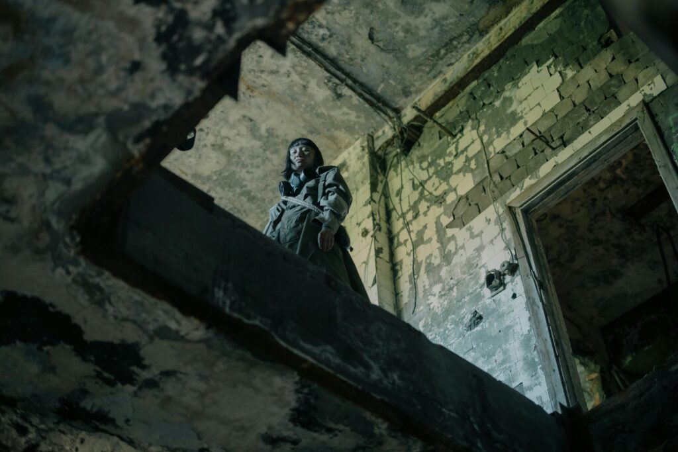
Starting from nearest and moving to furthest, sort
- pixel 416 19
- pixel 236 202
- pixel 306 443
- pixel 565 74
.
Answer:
pixel 306 443, pixel 565 74, pixel 416 19, pixel 236 202

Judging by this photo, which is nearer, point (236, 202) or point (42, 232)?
point (42, 232)

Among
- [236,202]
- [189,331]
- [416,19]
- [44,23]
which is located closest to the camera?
[44,23]

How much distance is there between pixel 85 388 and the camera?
9.70 ft

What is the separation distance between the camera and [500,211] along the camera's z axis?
614 centimetres

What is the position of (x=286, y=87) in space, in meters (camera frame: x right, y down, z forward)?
(-0.61, -1.62, 8.52)

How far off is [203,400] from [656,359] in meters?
6.80

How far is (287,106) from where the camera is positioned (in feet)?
28.5

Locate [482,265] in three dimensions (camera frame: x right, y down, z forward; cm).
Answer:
(117, 33, 597)

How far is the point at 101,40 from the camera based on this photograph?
2.21 meters

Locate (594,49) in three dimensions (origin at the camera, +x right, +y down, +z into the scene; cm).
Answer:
(225, -156, 643)

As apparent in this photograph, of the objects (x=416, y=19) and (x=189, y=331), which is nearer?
(x=189, y=331)

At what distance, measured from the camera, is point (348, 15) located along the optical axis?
25.6ft

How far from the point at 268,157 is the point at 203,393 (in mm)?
6368

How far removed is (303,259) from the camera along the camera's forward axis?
314cm

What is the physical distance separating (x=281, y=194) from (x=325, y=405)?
6.87ft

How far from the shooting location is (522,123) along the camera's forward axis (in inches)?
260

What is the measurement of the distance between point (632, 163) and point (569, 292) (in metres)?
1.99

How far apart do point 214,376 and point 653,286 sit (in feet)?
23.3

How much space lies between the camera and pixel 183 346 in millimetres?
2783

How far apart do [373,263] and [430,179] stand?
3.60 ft

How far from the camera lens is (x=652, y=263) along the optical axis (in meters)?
8.35

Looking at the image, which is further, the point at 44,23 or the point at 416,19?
the point at 416,19
